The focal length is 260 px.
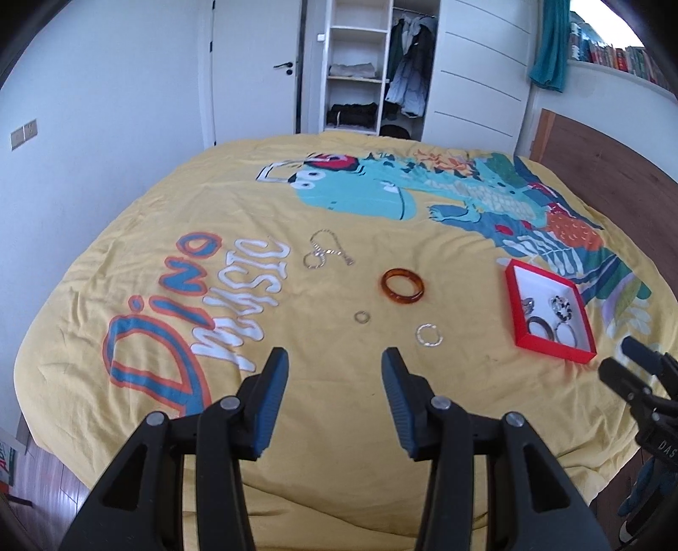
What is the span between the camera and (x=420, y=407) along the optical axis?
0.249 feet

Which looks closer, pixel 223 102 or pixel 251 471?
pixel 251 471

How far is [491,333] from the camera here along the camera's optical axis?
1.215 feet

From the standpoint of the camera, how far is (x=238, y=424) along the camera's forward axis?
0.231 ft

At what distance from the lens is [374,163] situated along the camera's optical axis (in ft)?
2.79

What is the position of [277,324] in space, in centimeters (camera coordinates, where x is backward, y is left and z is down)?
(-35.7, 8.2, 5.3)

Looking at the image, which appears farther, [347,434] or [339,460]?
[347,434]

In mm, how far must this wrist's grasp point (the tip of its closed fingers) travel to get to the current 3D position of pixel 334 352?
211

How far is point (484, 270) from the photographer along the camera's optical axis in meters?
0.48

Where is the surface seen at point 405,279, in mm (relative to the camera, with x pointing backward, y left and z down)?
(-449, -124, -11)

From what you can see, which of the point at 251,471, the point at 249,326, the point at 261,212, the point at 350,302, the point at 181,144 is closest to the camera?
the point at 251,471

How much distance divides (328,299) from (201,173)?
74.1cm

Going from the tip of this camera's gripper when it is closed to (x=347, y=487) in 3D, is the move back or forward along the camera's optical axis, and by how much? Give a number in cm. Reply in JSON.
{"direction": "forward", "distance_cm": 7.8}

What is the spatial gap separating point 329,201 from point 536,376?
586 mm

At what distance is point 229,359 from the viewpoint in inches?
11.88

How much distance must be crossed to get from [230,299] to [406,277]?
0.984ft

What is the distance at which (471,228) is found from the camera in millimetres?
592

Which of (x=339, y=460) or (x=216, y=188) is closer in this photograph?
(x=339, y=460)

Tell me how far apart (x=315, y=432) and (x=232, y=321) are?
0.19 meters

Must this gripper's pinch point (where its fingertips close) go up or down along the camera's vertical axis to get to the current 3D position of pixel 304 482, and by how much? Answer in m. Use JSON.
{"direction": "down", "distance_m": 0.167}

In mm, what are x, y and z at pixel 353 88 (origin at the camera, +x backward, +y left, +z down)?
(-1530, -130, -1467)

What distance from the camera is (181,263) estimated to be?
432 mm

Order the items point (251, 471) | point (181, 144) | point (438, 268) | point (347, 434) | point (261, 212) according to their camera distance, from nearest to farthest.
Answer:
point (251, 471) → point (347, 434) → point (438, 268) → point (261, 212) → point (181, 144)

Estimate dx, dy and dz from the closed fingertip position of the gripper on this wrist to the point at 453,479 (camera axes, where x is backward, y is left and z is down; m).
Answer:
(0.085, -0.029, 0.013)

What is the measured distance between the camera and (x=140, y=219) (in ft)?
1.83

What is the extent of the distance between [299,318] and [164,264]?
0.995ft

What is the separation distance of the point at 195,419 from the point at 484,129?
1968mm
